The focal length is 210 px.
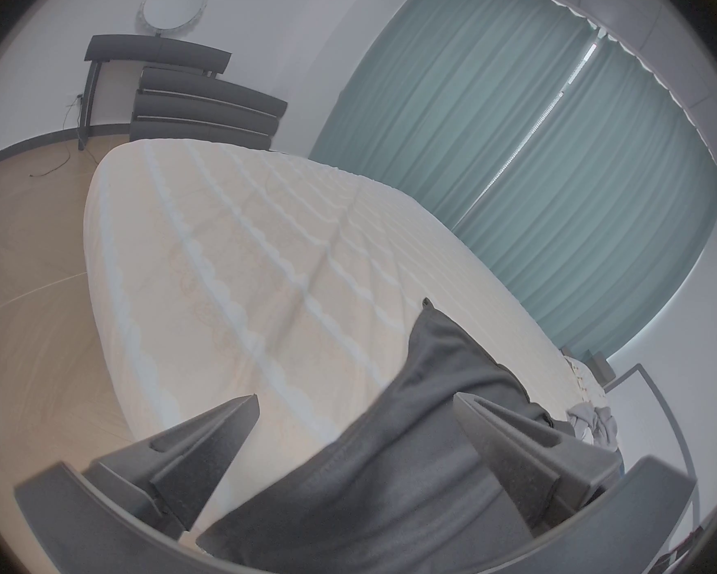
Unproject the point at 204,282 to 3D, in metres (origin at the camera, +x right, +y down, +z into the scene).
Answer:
(-0.128, -0.004, 0.152)

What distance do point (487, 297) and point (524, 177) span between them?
120.1cm

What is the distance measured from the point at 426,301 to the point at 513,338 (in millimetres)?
407

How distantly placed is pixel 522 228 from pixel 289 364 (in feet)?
5.633

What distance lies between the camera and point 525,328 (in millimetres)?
741

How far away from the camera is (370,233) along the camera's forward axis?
41.6 cm

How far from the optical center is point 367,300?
257 mm

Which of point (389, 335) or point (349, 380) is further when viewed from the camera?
point (389, 335)

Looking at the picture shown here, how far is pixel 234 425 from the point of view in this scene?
69 millimetres

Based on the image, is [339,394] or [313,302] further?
[313,302]

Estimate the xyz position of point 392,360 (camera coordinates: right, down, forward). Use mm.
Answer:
(35, 76, 209)

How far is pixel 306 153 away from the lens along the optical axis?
79.26 inches

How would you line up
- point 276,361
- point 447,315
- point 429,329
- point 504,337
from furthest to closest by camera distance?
point 504,337 > point 447,315 > point 429,329 > point 276,361

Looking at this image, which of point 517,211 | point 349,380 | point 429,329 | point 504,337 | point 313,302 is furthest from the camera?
point 517,211

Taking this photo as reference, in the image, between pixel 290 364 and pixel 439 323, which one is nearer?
pixel 290 364

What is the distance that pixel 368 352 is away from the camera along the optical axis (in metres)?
0.201

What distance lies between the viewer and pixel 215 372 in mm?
116

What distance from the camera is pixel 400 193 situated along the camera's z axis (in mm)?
1204

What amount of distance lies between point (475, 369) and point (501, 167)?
1.597 m

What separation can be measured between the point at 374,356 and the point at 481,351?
0.233 m

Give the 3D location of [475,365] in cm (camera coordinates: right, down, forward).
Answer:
(17.5, 11.6, 28.1)

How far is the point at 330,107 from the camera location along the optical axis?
170.6cm

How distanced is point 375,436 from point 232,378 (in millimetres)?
108
